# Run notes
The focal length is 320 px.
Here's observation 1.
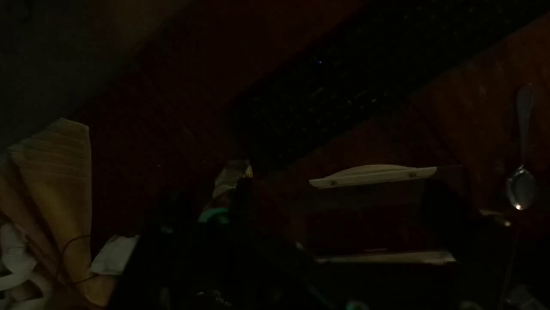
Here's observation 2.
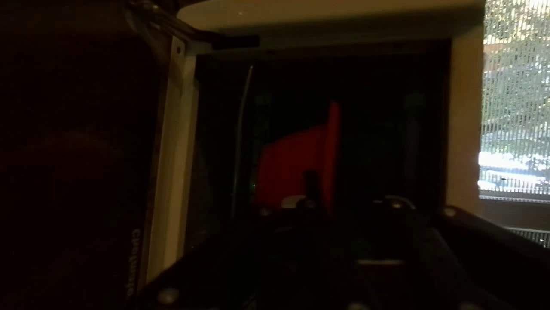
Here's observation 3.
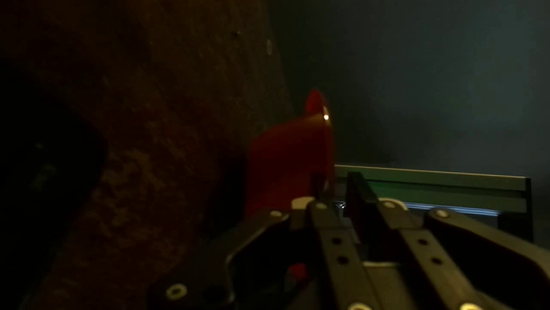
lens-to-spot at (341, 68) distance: 151 cm
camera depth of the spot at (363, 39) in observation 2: 18 cm
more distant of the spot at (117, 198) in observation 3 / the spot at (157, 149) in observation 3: The spot at (157, 149) in observation 3
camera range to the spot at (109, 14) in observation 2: 18 cm
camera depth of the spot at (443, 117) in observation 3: 160 cm
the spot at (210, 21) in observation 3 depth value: 19 cm
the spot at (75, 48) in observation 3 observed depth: 10 cm
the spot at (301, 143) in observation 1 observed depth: 51 cm
